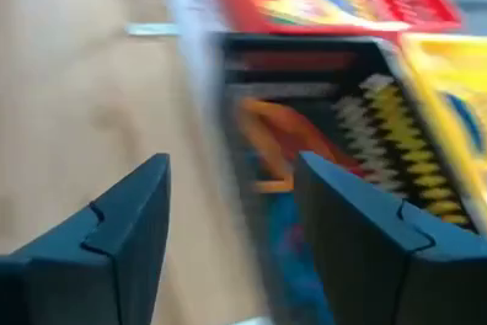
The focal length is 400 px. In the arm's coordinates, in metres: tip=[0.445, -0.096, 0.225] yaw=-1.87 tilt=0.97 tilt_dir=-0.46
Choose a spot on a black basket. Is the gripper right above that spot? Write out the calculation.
Black basket: pixel (328, 134)
Where the gripper would land: (143, 303)
Offset right in the picture ≈ 0.087 m
Offset up in the picture ≈ 0.075 m
Picture right, in the arm's axes = (cos(yaw), sin(yaw)) = (cos(-1.87), sin(-1.87)) = (-0.295, -0.956)
Picture up, in the arm's axes = (-sin(yaw), cos(yaw)) = (0.956, -0.295)
Move = offset right × picture right + offset up × picture up = 0.087 × (-0.295, -0.956) + 0.075 × (0.956, -0.295) = (0.046, -0.105) m
Goal = tip + move = (0.445, -0.096) + (0.046, -0.105) = (0.491, -0.201) m
Length of the move = √(0.046² + (-0.105)²) = 0.115 m
Lined up (within 0.02 m)? 0.115 ≥ 0.02, so no
